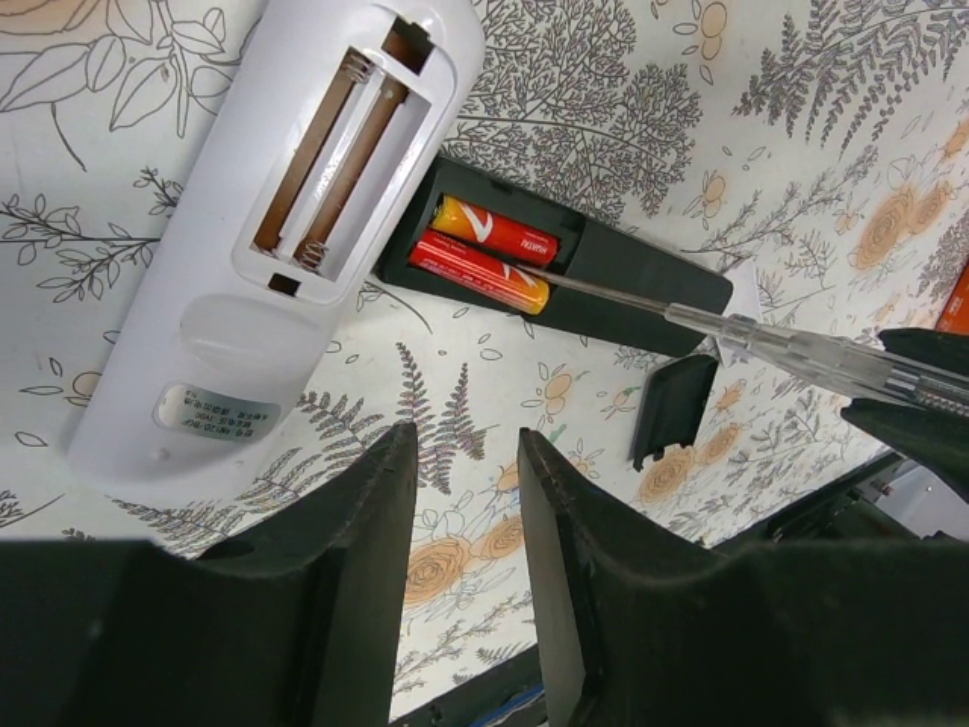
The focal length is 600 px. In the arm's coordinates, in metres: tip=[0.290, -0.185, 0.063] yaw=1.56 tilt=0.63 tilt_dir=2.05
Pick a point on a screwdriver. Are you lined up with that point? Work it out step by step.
Screwdriver: pixel (853, 370)
Where the gripper would land if it went straight down: (386, 354)
Offset right in the picture: about 0.080 m
Offset up in the picture: about 0.020 m (measured parallel to the ground, though from here the point appears below the landing spot)
Picture right, in the arm's axes = (cos(yaw), sin(yaw)) = (cos(1.56), sin(1.56)) = (0.011, 1.000)
Picture up, in the arm's axes = (-sin(yaw), cos(yaw)) = (-1.000, 0.011)
Move = offset right * picture right + offset up * picture up = 0.080 * (0.011, 1.000) + 0.020 * (-1.000, 0.011) = (-0.019, 0.080) m
New position = tip + move = (0.290, -0.185) + (-0.019, 0.080) = (0.271, -0.105) m
Distance to move = sqrt((-0.019)^2 + 0.080^2) = 0.082 m
Lined up (within 0.02 m)? 0.082 >= 0.02, so no
